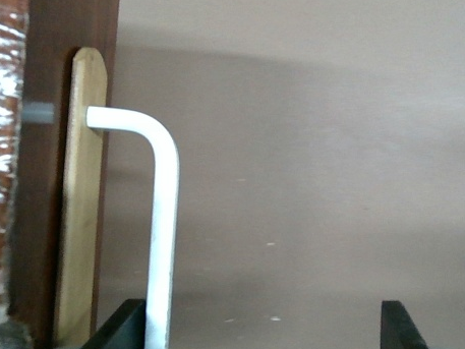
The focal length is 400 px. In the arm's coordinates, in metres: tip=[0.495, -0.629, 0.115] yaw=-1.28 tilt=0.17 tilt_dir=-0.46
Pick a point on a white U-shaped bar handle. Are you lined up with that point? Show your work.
White U-shaped bar handle: at (100, 117)
Where the gripper would land: (257, 264)
Gap right in the picture ≈ -0.055 m
Gap up in the picture ≈ 0.081 m
Picture right, in the arm's axes = (cos(yaw), sin(yaw)) = (cos(-1.28), sin(-1.28)) = (0.287, -0.958)
Picture up, in the arm's axes = (-sin(yaw), cos(yaw)) = (0.958, 0.287)
Move = gap right × picture right + gap up × picture up = -0.055 × (0.287, -0.958) + 0.081 × (0.958, 0.287) = (0.062, 0.076) m
Goal = tip + move = (0.495, -0.629) + (0.062, 0.076) = (0.557, -0.553) m
Length of the move = √(0.062² + 0.076²) = 0.098 m
Lined up (within 0.02 m)? 0.098 ≥ 0.02, so no
